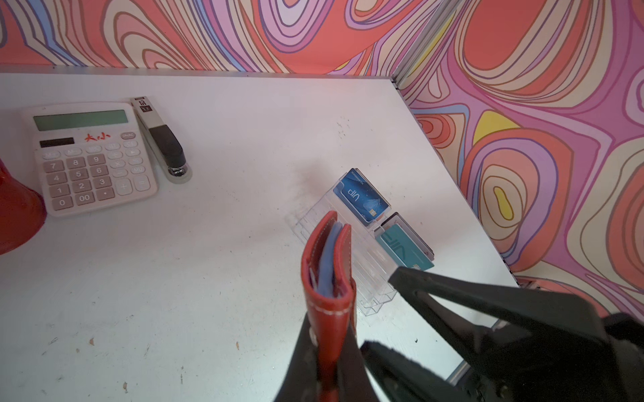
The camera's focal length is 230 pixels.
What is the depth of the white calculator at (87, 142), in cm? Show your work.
Real span ≈ 14.8 cm
Endpoints: (78, 103), (104, 207)
Span in the image = √((104 − 78)² + (207 − 103)²) = 107 px
Distance = focal length × real span ÷ span in the image = 230 × 14.8 ÷ 107 = 31.8 cm
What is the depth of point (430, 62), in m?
0.728
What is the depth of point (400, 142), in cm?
64.9
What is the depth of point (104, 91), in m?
0.392
